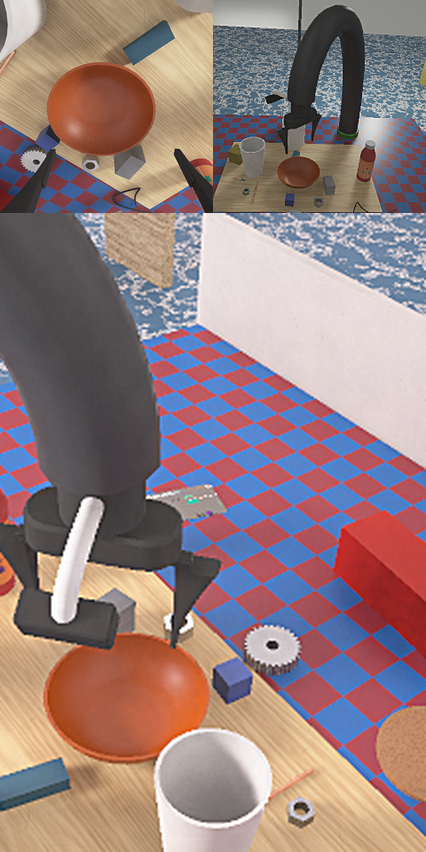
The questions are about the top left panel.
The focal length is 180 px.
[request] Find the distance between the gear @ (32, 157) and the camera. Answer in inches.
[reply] Maybe 11.6in.
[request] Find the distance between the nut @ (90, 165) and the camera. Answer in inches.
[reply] Maybe 12.3in.
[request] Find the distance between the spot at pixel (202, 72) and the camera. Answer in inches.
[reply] Maybe 9.4in.
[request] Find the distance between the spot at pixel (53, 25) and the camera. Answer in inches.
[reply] Maybe 8.3in.
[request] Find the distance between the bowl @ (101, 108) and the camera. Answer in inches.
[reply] Maybe 10.2in.
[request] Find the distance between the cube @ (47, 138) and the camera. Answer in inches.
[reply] Maybe 10.2in.
